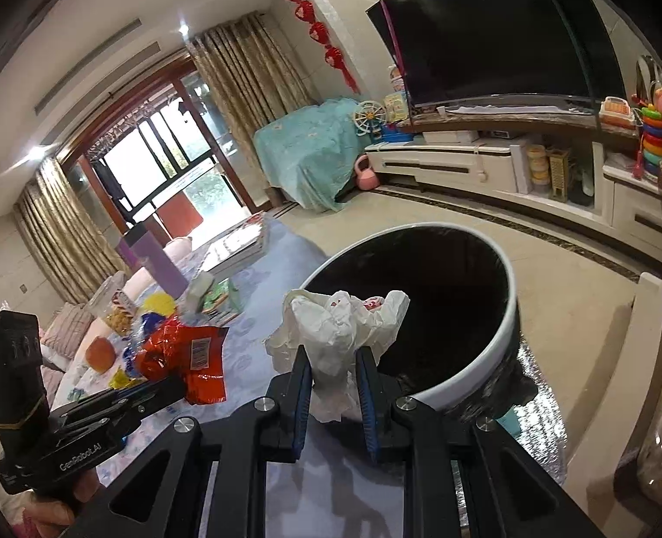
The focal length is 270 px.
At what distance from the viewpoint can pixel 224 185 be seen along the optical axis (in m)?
3.43

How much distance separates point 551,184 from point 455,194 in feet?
1.76

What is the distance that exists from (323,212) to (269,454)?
1885 millimetres

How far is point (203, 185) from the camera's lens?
331.7cm

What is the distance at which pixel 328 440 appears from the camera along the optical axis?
15.6 cm

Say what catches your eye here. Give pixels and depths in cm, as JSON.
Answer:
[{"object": "wrapper", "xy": [187, 355], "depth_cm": 14.9}, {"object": "crumpled white tissue", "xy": [335, 329], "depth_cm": 11.4}]

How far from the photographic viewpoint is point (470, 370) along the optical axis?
11.9cm

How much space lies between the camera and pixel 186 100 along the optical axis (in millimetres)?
1978

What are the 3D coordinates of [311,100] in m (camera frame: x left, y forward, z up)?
(0.196, 2.310, 1.702)

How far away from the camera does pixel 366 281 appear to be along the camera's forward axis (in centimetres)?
29.2

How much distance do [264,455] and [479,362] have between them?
0.372ft

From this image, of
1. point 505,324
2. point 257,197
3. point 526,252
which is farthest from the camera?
point 257,197

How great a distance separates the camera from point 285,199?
8.303 ft

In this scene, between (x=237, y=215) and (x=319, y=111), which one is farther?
(x=237, y=215)

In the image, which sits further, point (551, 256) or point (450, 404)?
point (551, 256)

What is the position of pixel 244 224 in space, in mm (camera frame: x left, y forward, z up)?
(192, 572, 100)

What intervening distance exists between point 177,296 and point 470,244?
0.55 metres

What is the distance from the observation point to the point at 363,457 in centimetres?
13.9
